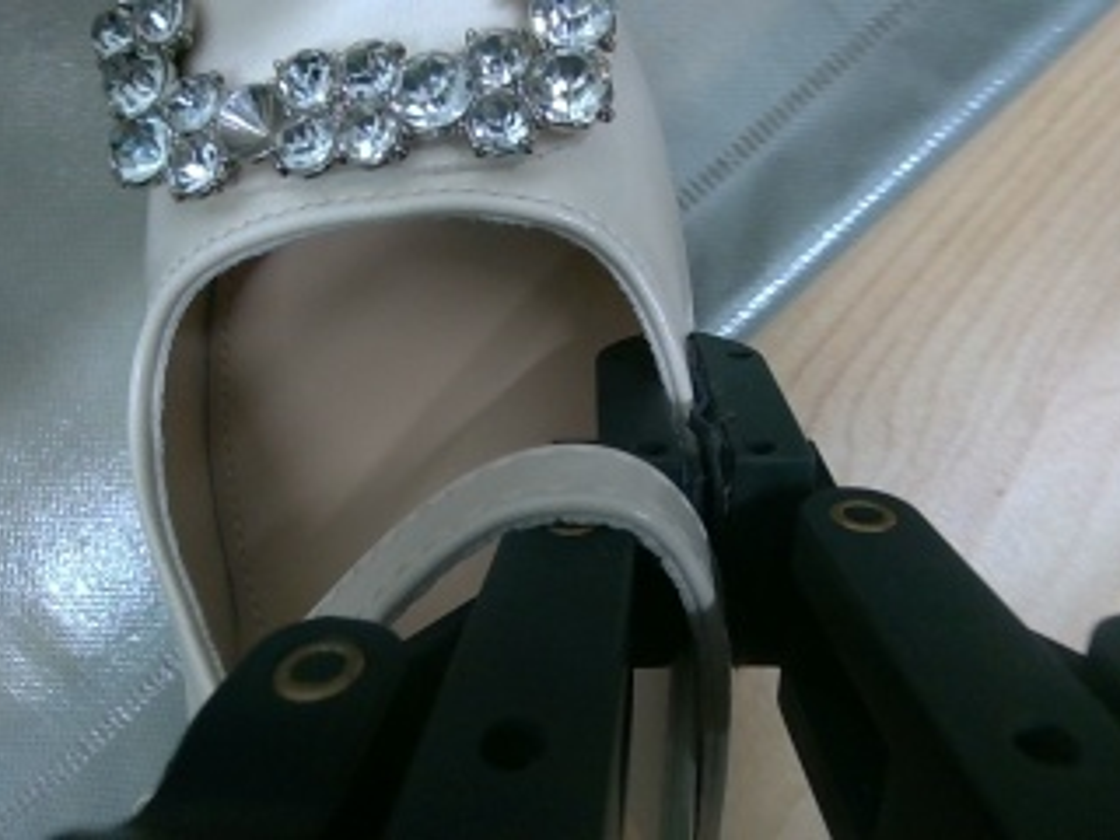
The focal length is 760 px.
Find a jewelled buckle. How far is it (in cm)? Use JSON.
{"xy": [348, 106], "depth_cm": 9.7}
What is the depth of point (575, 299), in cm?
15.6
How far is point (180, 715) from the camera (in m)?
0.14
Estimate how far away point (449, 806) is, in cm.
4.8
